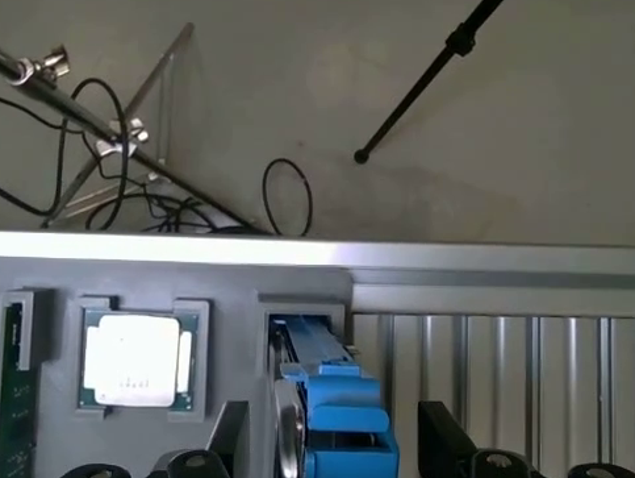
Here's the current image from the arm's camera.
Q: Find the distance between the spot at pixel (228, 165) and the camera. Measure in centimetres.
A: 110.6 centimetres
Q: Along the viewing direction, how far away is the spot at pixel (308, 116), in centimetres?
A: 113.2 centimetres
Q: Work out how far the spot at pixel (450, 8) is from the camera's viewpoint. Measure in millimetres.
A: 1181 millimetres
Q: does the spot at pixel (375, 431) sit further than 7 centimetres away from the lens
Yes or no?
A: yes
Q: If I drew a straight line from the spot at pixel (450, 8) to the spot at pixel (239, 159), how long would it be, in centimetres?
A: 59.9 centimetres
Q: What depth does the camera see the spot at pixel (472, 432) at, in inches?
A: 11.0 inches
